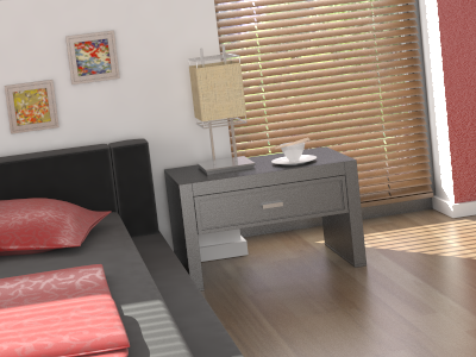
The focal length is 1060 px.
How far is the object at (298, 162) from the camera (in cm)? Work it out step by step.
Edges: (270, 162), (317, 158)
Physical span ≈ 18.5 cm
Span in the image = sqrt((317 - 270)^2 + (162 - 158)^2) = 47 px
Distance = focal length * physical span / span in the image = 1060 * 18.5 / 47 = 417.2 cm
